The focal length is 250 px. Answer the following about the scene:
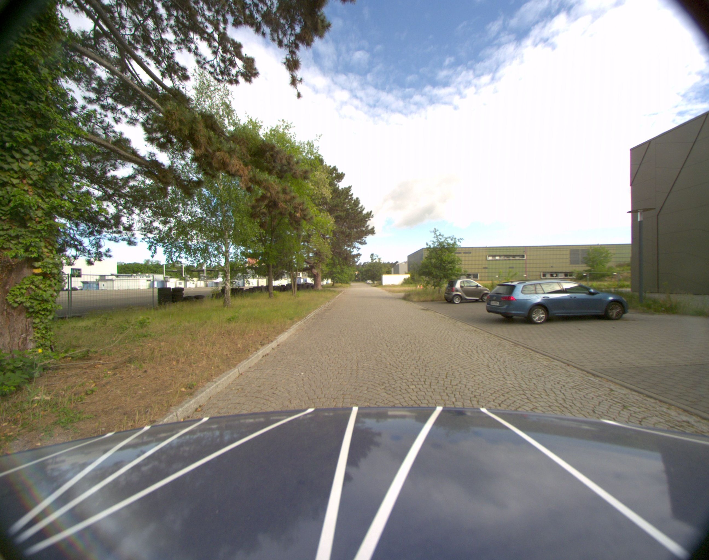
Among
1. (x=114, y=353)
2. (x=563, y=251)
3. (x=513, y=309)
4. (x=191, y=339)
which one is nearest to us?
(x=114, y=353)

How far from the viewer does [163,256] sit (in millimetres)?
10374

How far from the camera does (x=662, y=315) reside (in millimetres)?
9267

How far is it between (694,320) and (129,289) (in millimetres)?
23736

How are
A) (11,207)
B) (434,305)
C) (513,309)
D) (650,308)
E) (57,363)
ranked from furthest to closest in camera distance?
(434,305) > (650,308) > (513,309) > (57,363) > (11,207)

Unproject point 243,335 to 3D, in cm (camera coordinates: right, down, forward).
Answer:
(-299, 140, 660)

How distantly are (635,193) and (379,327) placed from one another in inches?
834

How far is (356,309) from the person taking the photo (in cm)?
1462

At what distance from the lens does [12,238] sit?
2.98 m

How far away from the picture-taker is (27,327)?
3130 mm

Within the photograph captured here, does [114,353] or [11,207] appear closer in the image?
[11,207]

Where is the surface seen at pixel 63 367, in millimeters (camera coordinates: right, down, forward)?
(-3918, 1139, 3333)

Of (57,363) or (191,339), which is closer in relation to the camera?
(57,363)

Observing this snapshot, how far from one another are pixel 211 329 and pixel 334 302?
13.5 m

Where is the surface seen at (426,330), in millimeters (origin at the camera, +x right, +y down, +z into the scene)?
(2375, 1590, 8340)

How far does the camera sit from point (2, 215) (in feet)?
9.00

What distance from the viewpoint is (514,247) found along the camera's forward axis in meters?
70.4

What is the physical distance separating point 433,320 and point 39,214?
10.6 meters

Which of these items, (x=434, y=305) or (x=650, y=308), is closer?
(x=650, y=308)

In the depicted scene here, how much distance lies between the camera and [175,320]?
324 inches

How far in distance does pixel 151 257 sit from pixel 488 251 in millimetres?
76074

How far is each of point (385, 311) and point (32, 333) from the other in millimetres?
11645

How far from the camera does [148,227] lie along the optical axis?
346 inches
